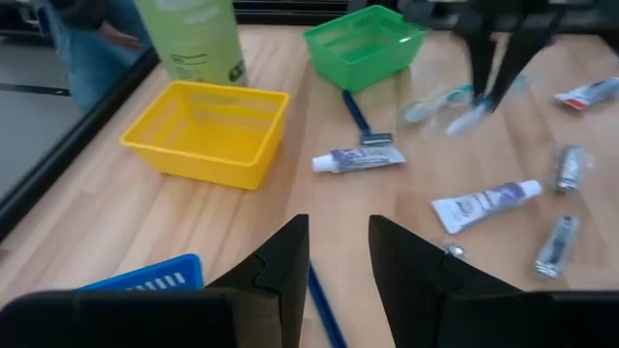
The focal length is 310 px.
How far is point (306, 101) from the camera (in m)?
0.434
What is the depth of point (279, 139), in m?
0.361
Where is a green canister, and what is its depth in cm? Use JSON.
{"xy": [190, 24], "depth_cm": 35.2}
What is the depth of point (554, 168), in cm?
33.9
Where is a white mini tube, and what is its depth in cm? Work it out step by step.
Position in the image: (351, 159)
Opposite edges: (312, 163), (402, 155)
Size in the image = √((402 - 312)² + (163 - 155)²) = 90 px
Actual size ≈ 10.1 cm
Distance from the camera = focal length × actual size / size in the image = 310 × 10.1 / 90 = 34.8 cm
